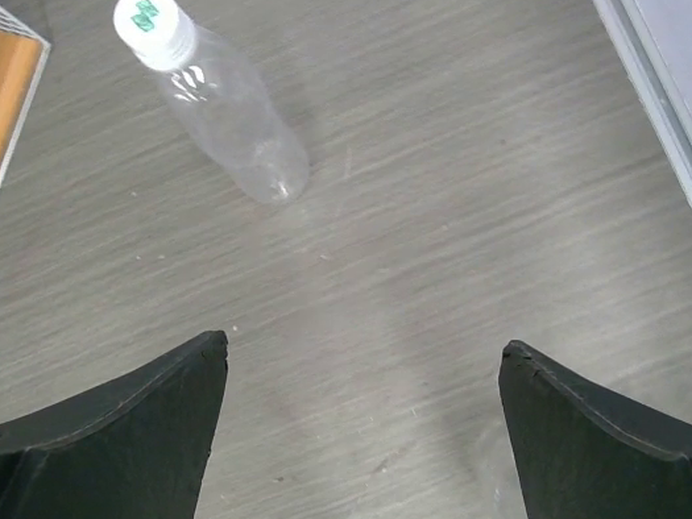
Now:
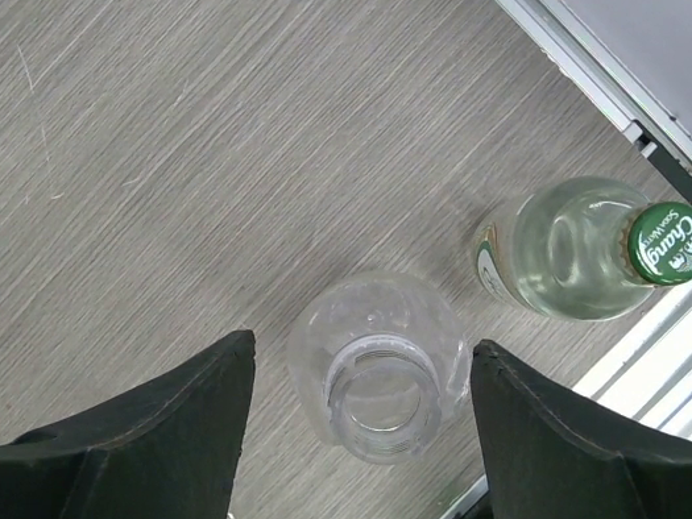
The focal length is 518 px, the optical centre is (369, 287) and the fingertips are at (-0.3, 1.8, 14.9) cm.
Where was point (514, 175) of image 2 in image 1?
[676, 397]
